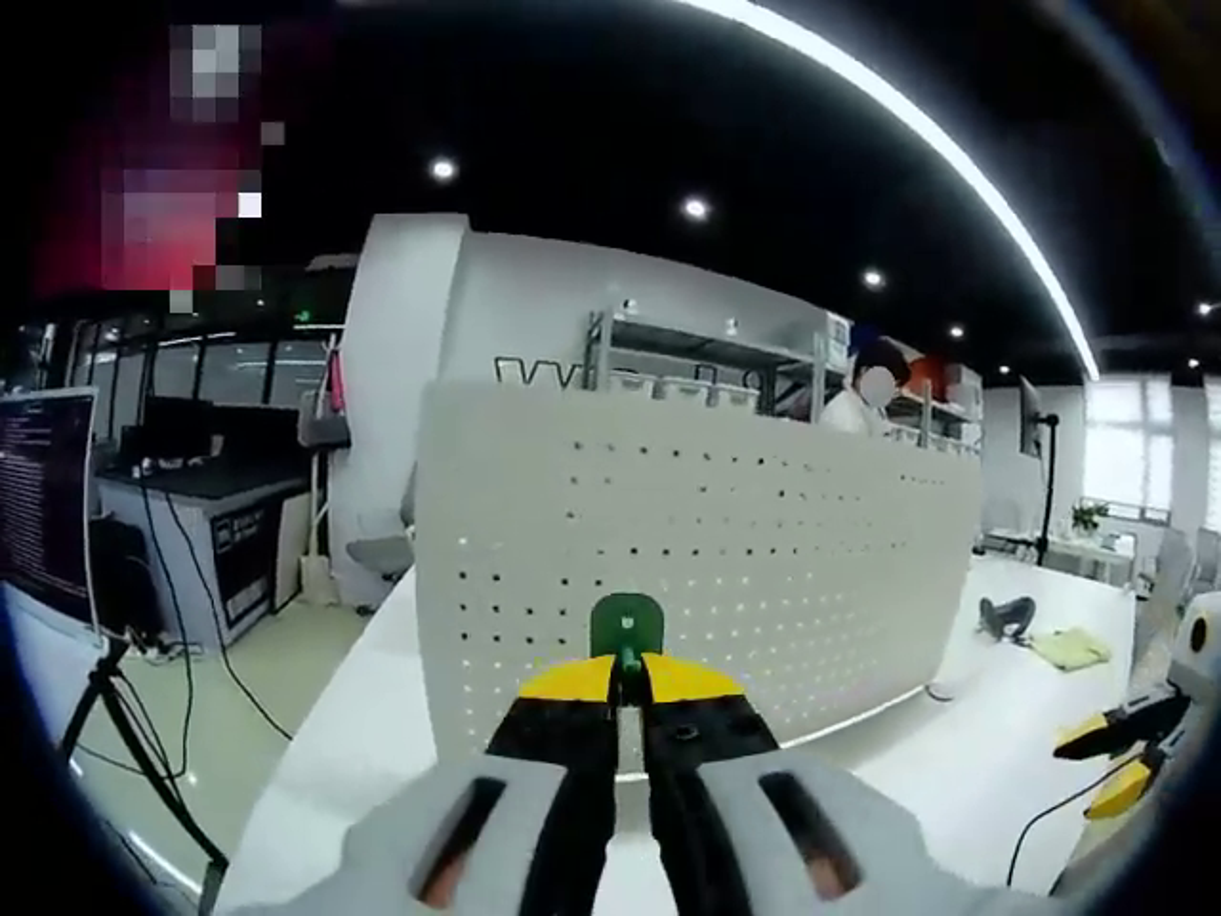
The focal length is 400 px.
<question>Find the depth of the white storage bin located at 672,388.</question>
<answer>225.4 cm.</answer>
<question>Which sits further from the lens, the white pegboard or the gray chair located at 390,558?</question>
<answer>The gray chair.</answer>
